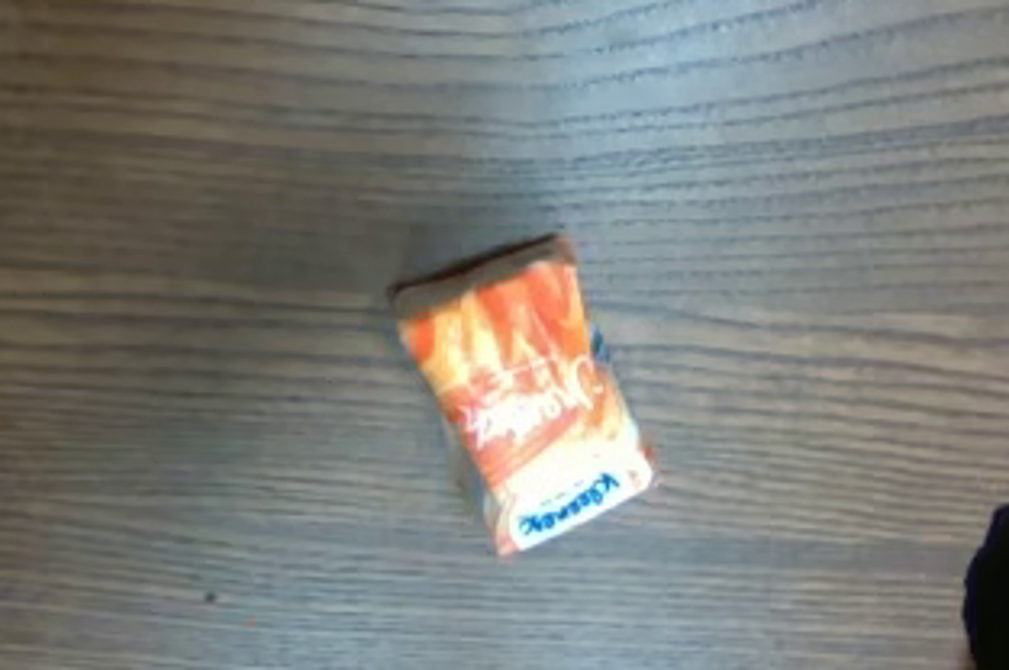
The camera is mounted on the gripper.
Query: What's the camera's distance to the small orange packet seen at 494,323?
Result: Maybe 0.275 m.
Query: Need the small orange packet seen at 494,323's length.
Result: I'd guess 0.077 m.
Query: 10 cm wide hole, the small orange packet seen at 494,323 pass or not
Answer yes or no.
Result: Yes.
